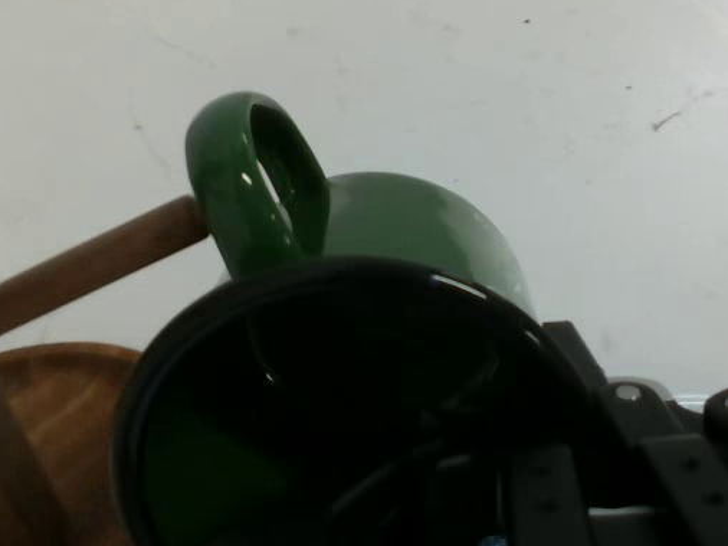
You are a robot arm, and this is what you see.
Q: Which one's nearer, the spot at 56,297 or the spot at 711,311?
A: spot at 56,297
Q: depth from camera for the spot at 120,120
Give it in inches. Leave out the unit.
A: 16.5
Q: Estimate the distance from the camera to the spot at 381,139. Give it in inches. Leave out the unit.
A: 17.0
Q: Could you estimate how far the spot at 622,69 is from the camera? Give it in inches. Leave out the unit.
A: 19.0
Q: What is the Euclidean distance between the spot at 442,62 and the spot at 711,311? Give it in inches. Leave out the unit.
A: 7.6
Q: Would the spot at 442,62 be farther from the viewpoint than the spot at 102,453? Return a boolean.
A: true
Q: How far is the spot at 120,120 away from the spot at 381,139? Give it in inches. Leave out the unit.
A: 4.9
